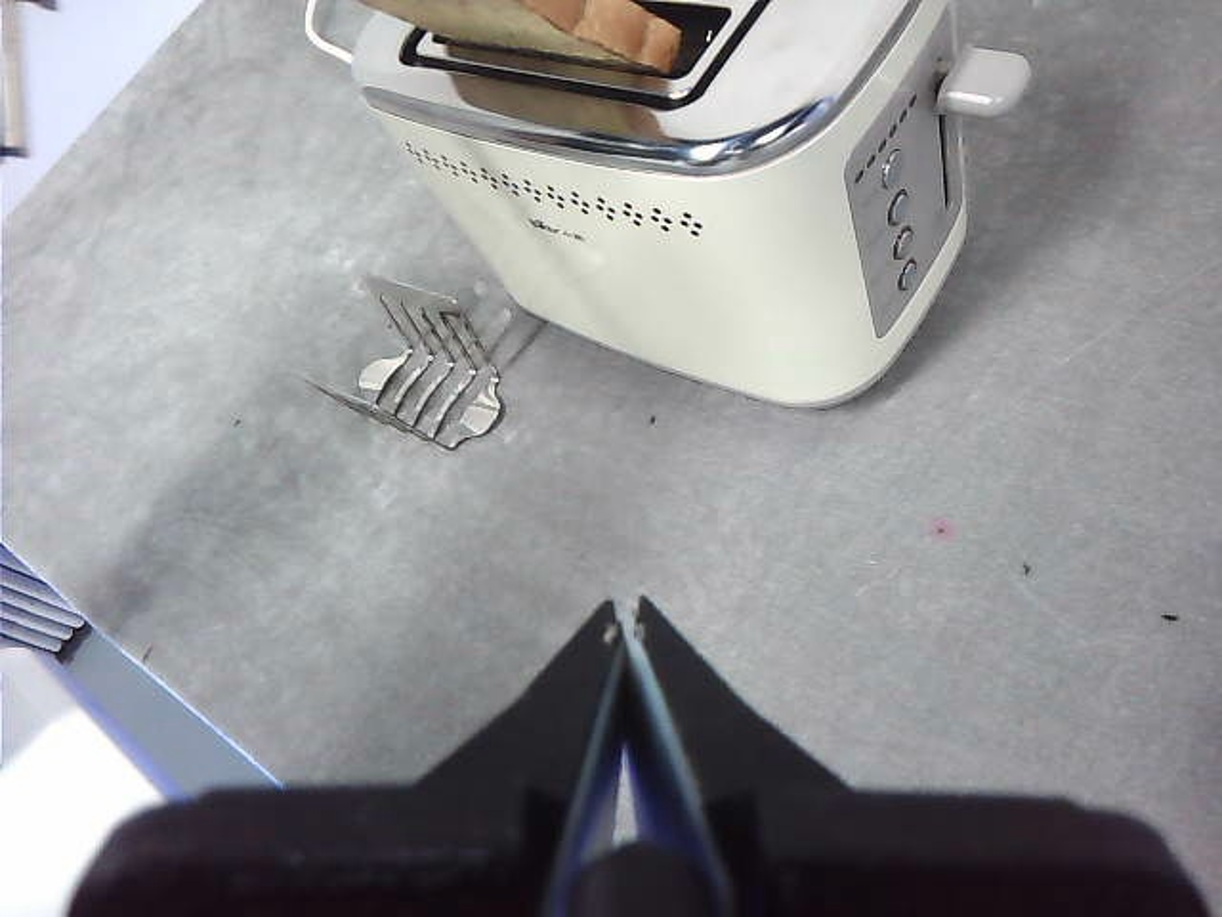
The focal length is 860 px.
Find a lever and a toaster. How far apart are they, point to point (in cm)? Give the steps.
Lever: pixel (982, 75), depth ≈ 31.7 cm
Toaster: pixel (764, 228), depth ≈ 30.9 cm
Difference in the image plane ≈ 9.9 cm
Depth difference = 31.7 - 30.9 = 0.8 cm
Distance = sqrt(difference in the image plane^2 + depth difference^2) = sqrt(9.9^2 + 0.8^2) = 9.9 cm
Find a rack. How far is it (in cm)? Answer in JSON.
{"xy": [438, 363], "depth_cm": 54.1}
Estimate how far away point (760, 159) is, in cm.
28.5
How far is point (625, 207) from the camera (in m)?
0.331
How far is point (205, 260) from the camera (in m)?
0.688
